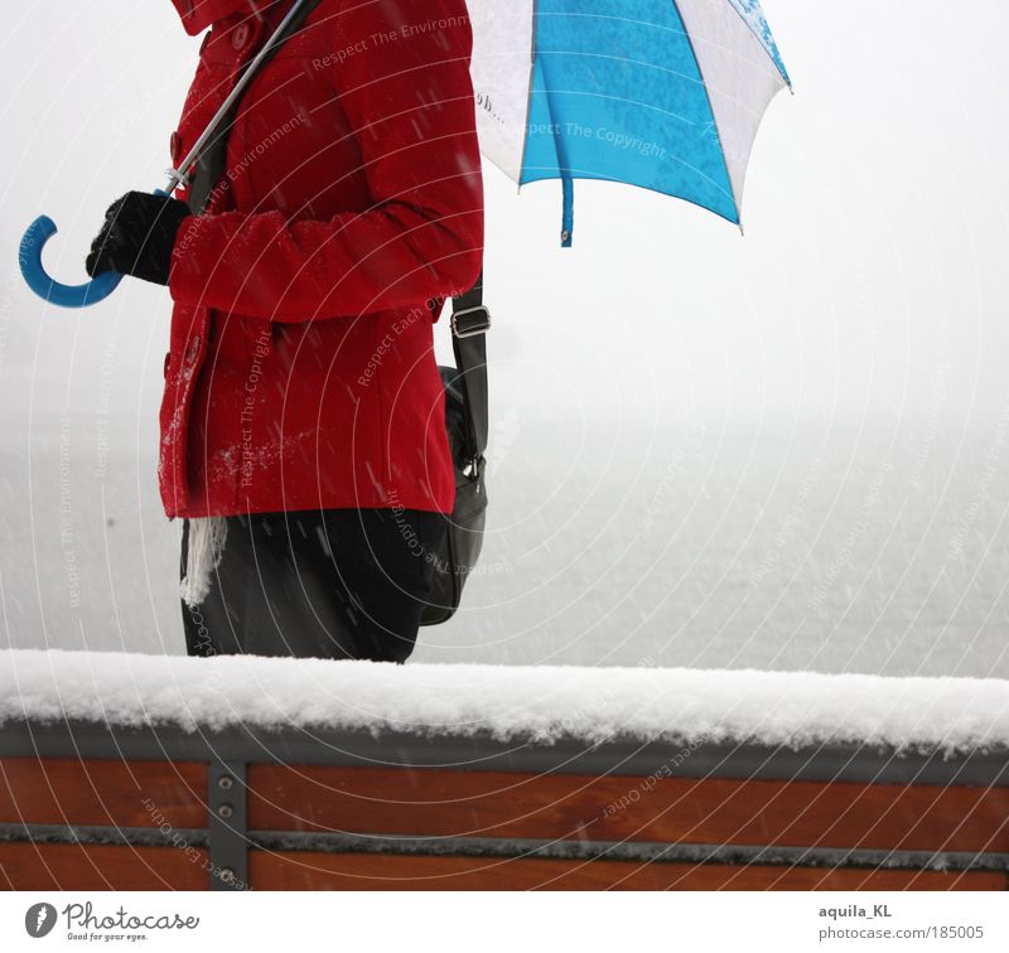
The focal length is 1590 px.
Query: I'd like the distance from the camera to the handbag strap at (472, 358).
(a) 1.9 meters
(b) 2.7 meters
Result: (a)
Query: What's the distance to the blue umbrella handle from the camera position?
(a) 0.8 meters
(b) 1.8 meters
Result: (b)
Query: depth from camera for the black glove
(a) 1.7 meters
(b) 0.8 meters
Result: (a)
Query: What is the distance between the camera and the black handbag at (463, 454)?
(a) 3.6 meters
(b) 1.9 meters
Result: (b)
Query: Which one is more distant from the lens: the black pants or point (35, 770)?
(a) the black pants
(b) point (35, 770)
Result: (a)
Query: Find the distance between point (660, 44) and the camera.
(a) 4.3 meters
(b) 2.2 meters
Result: (b)
